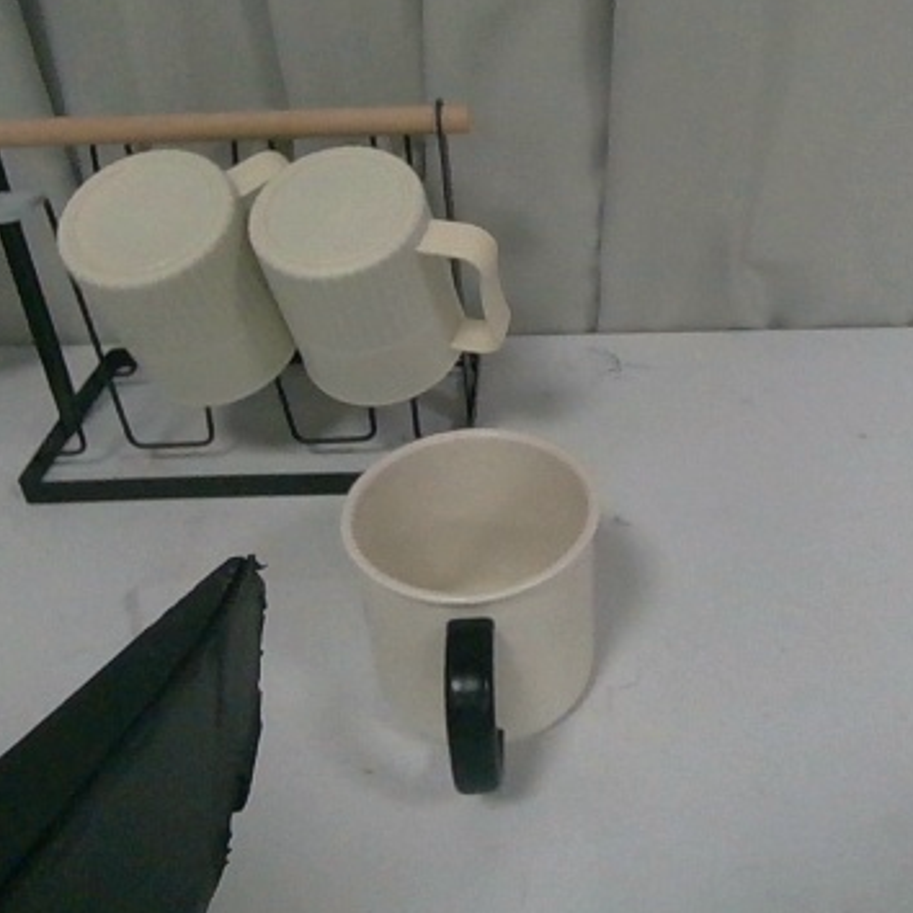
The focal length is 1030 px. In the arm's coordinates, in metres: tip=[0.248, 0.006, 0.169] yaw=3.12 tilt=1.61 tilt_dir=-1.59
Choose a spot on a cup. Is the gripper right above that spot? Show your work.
Cup: pixel (354, 254)
Spot straight below the gripper: below the image
Offset right in the image ≈ -0.093 m
Offset up in the image ≈ 0.300 m
Image right, in the arm's axes = (cos(yaw), sin(yaw)) = (cos(3.12), sin(3.12)) = (-1.000, 0.022)
Image up, in the arm's axes = (-sin(yaw), cos(yaw)) = (-0.022, -1.000)
Move = offset right * image right + offset up * image up = -0.093 * (-1.000, 0.022) + 0.300 * (-0.022, -1.000) = (0.086, -0.302) m
Goal = tip + move = (0.248, 0.006) + (0.086, -0.302) = (0.334, -0.296) m
Length of the move = sqrt(0.086^2 + (-0.302)^2) = 0.314 m
Lined up (within 0.02 m)? 0.314 >= 0.02, so no
